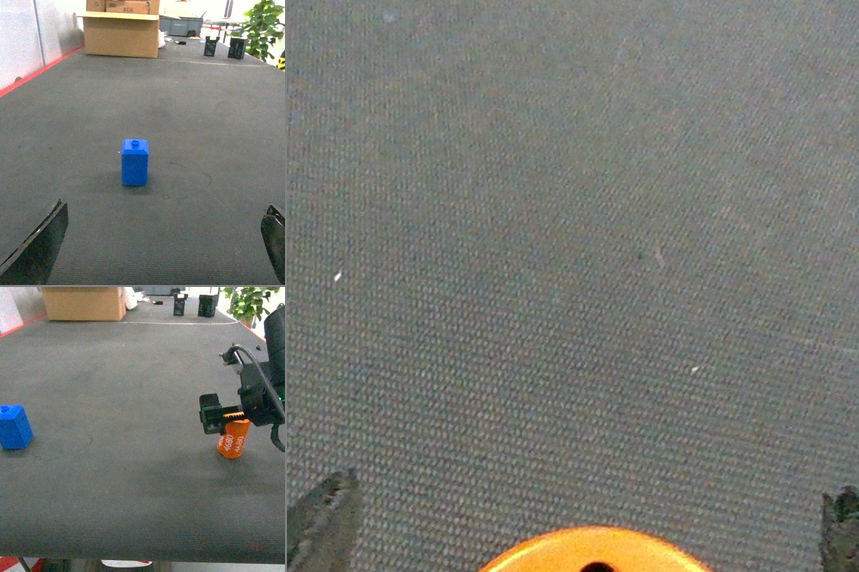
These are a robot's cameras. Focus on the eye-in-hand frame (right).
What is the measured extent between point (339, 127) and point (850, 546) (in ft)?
0.579

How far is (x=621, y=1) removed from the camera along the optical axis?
23.5cm

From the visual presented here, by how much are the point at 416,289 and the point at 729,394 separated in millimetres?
88

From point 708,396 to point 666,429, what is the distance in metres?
0.015

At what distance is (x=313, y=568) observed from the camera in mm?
75

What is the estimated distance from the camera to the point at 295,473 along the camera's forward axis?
141 mm

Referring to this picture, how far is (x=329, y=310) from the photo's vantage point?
0.532ft

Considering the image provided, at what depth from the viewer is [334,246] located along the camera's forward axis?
17.2 cm

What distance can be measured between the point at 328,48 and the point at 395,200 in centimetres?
6.8

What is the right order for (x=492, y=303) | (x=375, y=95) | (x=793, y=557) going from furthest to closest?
(x=375, y=95)
(x=492, y=303)
(x=793, y=557)

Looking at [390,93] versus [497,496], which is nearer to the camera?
[497,496]

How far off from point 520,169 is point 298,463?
10.5cm

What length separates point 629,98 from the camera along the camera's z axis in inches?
8.31

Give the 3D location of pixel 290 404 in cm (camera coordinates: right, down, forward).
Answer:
(-7.1, 3.0, 14.9)

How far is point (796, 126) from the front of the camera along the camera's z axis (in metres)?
0.212

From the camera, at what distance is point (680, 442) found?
0.506 feet

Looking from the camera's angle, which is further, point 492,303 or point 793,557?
point 492,303

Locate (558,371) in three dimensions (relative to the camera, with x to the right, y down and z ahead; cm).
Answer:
(-0.4, 2.2, 16.1)

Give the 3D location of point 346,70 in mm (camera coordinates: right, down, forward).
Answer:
(-75, -71, 205)

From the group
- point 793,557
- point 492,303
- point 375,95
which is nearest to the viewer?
point 793,557

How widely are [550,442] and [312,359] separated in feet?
0.213

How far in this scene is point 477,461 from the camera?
0.147 metres

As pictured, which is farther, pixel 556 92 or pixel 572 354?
pixel 556 92
